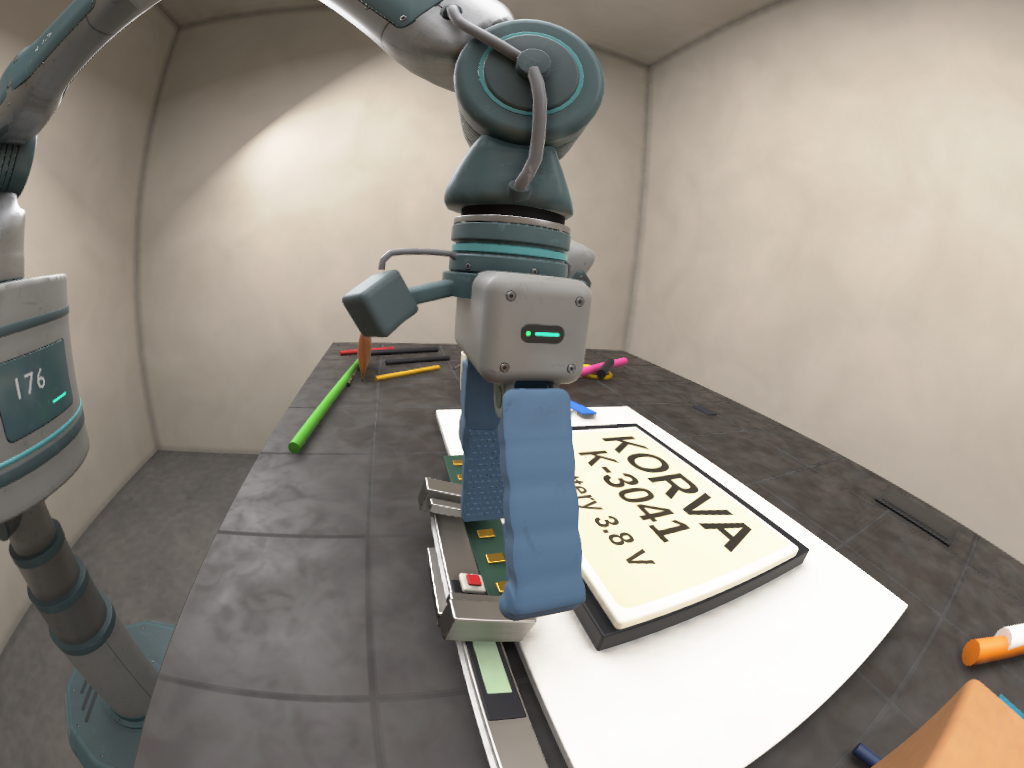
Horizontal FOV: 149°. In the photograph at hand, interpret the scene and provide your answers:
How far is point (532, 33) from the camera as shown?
13.6cm

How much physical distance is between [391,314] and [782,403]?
4.841 ft

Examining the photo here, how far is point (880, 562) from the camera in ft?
0.989

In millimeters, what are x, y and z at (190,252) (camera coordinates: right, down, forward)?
(-1567, -641, 1400)

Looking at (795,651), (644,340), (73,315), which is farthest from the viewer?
(644,340)

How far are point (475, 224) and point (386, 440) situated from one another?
0.449 m

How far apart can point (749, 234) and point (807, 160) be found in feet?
1.334

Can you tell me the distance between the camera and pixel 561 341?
16.3 cm

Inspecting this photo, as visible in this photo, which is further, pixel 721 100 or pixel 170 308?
pixel 170 308

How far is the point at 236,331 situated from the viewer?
159.5 centimetres

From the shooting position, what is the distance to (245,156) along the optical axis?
4.437 feet

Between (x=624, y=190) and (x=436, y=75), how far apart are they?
2.100 meters

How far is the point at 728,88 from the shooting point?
1.244 metres

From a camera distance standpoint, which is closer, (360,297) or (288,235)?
(360,297)

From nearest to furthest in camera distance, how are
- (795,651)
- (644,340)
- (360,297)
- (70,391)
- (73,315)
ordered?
(360,297), (795,651), (70,391), (73,315), (644,340)

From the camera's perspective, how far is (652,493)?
0.391 metres

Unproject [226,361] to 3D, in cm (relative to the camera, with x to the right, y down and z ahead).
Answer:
(-142.9, -11.3, 161.6)

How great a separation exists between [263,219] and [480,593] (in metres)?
1.911

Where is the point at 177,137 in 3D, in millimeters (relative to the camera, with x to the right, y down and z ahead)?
(-1664, -1226, 1178)

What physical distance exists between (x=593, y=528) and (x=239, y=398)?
6.565 ft

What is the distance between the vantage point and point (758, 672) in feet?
0.637

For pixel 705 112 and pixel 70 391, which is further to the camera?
pixel 705 112

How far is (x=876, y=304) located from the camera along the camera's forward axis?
2.696ft
